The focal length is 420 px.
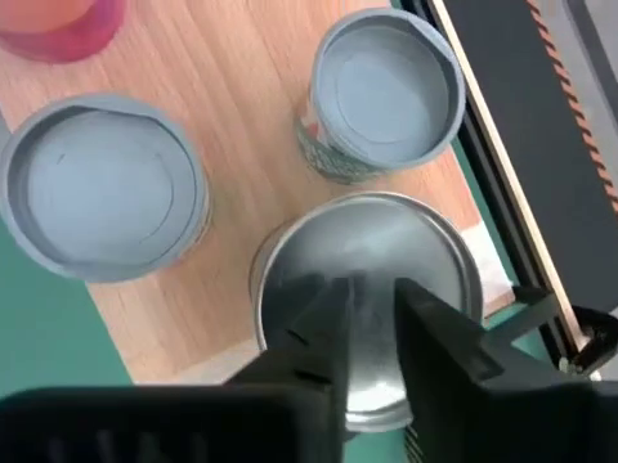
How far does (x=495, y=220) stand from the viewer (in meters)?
0.383

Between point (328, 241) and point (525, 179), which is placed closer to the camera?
point (328, 241)

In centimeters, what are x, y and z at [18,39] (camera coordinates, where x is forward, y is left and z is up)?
(17.7, 11.6, 7.7)

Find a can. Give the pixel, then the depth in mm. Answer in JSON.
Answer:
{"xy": [365, 277], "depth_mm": 122}

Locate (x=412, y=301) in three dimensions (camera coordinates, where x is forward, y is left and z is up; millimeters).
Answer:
(88, -22, -15)

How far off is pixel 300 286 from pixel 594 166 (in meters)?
1.510

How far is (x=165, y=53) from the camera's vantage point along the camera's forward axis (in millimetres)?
207

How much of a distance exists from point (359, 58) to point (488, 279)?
13.8 centimetres

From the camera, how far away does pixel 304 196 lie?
0.701 ft

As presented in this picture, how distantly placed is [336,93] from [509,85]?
4.331 ft

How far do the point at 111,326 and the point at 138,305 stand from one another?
15mm

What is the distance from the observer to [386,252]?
0.407ft

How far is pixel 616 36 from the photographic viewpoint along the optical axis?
1336mm

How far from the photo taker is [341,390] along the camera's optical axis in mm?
76

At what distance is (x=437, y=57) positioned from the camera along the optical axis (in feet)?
0.559

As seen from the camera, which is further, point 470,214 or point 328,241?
point 470,214

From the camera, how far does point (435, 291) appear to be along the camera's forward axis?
0.127 meters

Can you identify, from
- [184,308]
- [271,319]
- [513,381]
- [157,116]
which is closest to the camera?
[513,381]
